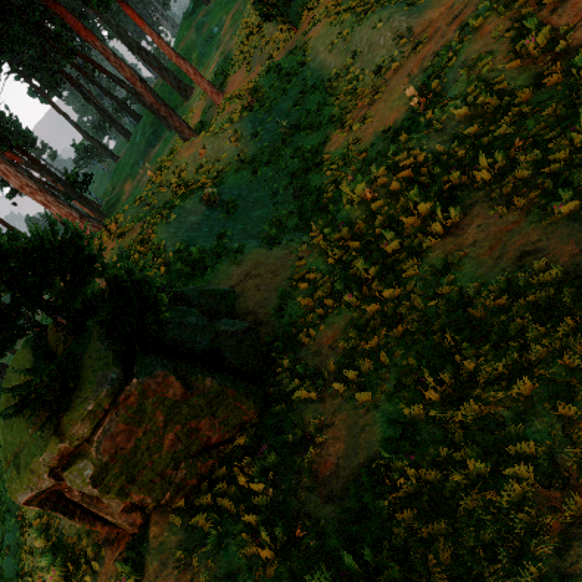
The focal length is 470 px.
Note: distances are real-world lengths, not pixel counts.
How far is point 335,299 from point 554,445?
15.8 feet

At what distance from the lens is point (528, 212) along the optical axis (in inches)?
305

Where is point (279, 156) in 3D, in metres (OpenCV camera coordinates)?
(-0.51, -4.90, 17.34)

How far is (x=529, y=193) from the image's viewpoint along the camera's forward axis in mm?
7978

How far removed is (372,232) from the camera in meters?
9.91

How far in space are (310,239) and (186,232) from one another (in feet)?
17.7

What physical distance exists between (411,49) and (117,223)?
12423 millimetres

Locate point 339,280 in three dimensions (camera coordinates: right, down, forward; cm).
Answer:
(87, -20, 911)

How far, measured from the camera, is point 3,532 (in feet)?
71.2

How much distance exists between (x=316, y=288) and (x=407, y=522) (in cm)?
529

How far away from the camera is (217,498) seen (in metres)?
7.19

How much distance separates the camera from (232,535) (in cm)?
676

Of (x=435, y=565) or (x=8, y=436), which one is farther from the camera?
(x=8, y=436)

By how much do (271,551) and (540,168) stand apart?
283 inches

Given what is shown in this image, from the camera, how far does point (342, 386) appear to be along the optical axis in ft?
25.3

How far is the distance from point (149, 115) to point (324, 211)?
44.3 m

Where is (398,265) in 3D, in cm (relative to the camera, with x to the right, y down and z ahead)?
(189, -45, 877)

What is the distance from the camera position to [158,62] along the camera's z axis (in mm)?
44459

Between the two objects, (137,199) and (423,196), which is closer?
(423,196)

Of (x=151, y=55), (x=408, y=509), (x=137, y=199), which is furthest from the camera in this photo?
(x=151, y=55)

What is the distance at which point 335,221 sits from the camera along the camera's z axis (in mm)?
11036

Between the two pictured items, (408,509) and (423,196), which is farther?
(423,196)

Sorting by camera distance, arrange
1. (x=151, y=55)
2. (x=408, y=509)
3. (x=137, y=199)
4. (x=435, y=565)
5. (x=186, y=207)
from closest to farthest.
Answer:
(x=435, y=565), (x=408, y=509), (x=186, y=207), (x=137, y=199), (x=151, y=55)
